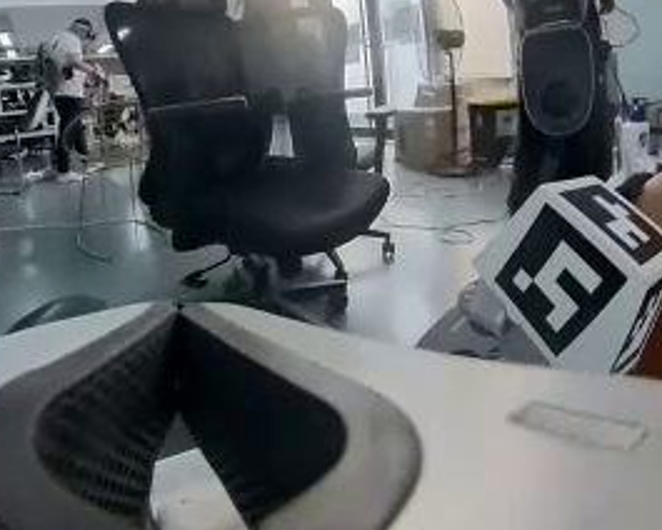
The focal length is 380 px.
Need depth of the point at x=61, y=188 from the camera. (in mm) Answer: 2647mm
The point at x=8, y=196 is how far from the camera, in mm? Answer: 2318mm
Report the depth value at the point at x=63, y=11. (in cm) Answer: 352.0cm
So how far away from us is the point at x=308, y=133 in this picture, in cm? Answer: 129.1cm
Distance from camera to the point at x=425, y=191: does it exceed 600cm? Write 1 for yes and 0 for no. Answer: 0
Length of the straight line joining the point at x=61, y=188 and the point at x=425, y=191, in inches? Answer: 115.6in
